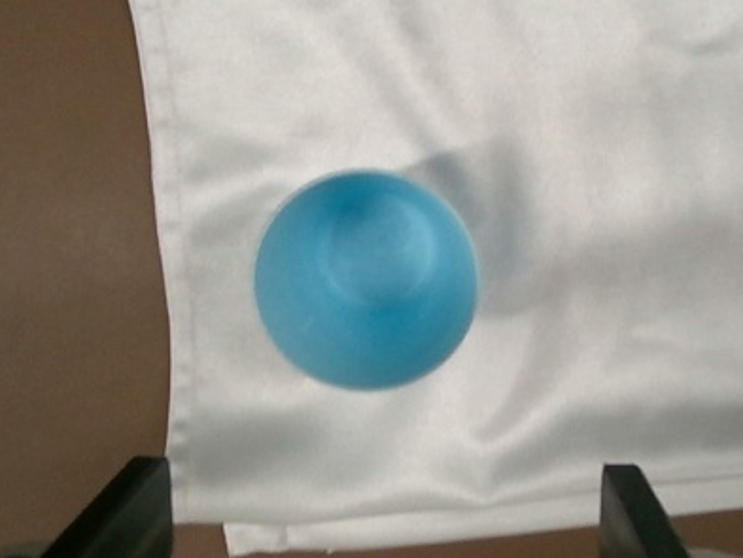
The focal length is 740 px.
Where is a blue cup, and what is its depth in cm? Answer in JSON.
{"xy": [367, 282], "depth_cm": 25.4}
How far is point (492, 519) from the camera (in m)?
0.332
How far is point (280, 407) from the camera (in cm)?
32.6
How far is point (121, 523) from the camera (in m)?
0.127
